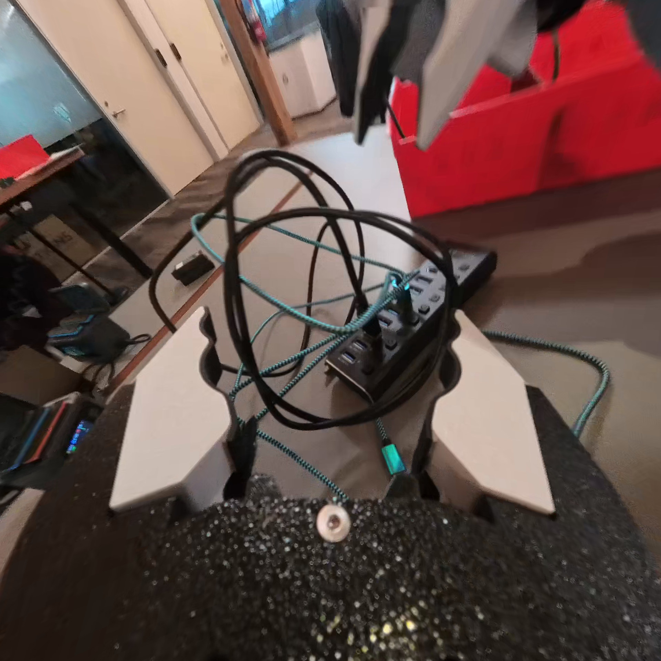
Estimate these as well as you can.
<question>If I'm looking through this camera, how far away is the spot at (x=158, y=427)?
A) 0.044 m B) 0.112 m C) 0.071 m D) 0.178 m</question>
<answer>C</answer>
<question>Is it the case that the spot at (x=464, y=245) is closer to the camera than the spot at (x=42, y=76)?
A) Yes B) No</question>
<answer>A</answer>
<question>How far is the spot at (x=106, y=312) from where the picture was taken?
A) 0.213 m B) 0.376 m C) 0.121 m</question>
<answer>B</answer>
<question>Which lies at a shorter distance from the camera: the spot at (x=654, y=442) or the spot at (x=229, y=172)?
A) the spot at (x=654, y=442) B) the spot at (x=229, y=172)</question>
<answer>A</answer>
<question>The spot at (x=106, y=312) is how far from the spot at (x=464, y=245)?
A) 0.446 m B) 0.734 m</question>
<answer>A</answer>
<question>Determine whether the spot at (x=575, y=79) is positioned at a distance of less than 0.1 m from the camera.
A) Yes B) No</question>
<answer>B</answer>
